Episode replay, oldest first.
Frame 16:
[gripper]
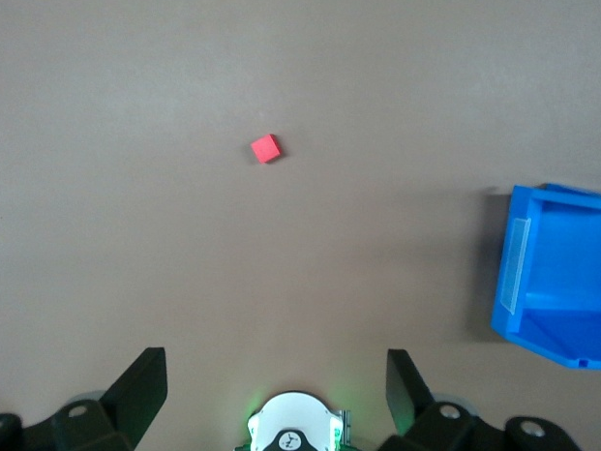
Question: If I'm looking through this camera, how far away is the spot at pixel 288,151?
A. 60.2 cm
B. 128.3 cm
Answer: A

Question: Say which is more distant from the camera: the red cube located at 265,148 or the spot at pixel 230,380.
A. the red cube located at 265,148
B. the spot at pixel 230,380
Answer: B

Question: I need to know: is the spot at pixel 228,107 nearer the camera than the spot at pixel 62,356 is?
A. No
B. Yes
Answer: B

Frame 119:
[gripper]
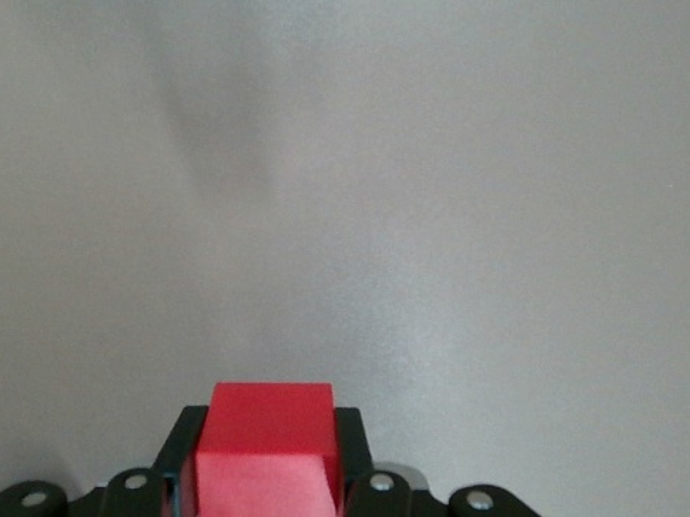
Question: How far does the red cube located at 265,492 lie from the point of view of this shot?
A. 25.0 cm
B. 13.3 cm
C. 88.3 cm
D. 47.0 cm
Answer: B

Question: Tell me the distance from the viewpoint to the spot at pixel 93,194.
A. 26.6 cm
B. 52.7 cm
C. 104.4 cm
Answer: A

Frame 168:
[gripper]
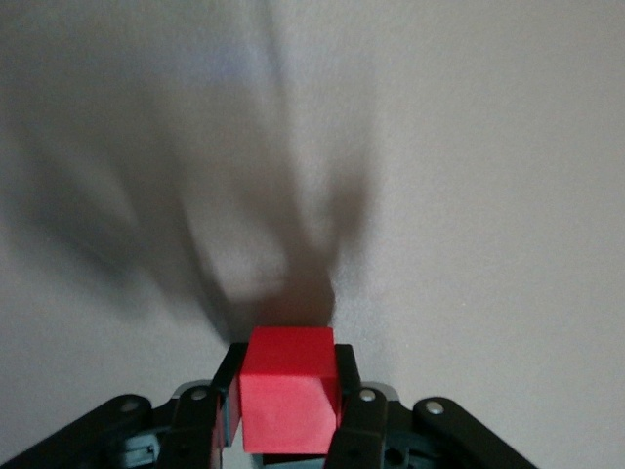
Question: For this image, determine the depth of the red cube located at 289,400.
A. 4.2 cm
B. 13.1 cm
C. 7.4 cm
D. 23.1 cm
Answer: B

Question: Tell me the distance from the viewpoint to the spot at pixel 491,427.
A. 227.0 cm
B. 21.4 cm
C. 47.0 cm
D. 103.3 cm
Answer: B

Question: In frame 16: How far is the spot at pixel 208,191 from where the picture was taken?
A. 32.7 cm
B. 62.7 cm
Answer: B

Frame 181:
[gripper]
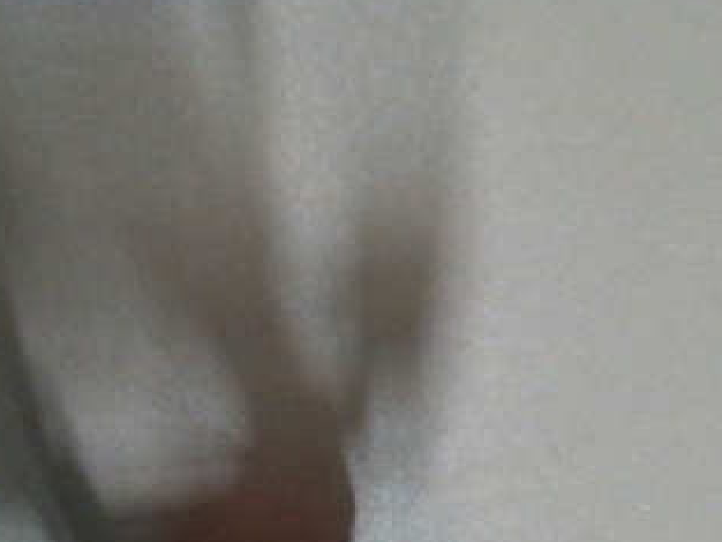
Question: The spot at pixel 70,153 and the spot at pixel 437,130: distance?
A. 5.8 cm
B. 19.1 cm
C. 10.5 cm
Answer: A

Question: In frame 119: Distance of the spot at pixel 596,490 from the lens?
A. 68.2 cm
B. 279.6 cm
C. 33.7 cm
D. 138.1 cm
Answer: C

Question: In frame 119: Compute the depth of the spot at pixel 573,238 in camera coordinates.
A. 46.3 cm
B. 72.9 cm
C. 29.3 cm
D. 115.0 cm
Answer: C

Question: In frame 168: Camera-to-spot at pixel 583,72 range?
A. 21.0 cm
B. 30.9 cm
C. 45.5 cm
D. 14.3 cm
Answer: D

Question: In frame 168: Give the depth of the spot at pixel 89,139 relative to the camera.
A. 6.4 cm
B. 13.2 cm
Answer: B

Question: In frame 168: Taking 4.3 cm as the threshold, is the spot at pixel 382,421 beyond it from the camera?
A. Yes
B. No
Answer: A

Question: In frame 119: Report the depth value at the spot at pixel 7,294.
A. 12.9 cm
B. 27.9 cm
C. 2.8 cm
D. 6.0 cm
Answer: B

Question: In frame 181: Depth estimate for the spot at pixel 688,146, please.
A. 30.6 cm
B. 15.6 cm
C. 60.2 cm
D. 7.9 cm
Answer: B

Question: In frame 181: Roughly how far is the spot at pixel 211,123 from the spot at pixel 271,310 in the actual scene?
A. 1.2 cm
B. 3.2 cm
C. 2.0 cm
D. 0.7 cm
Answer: B

